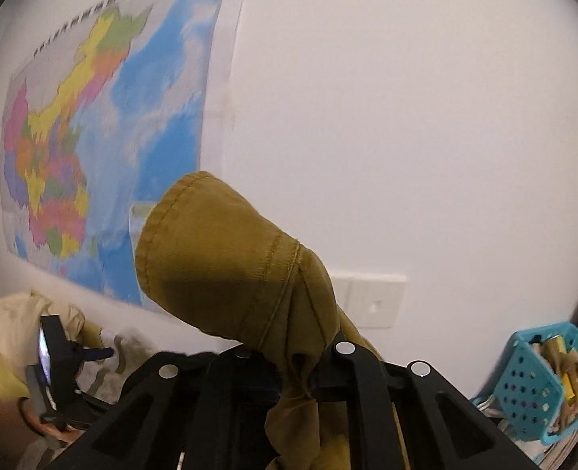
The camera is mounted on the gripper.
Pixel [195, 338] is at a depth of 44 cm.
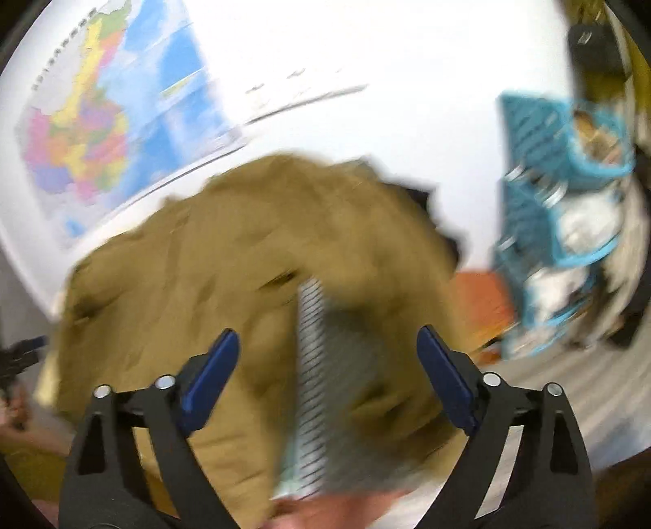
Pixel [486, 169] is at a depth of 55 cm.
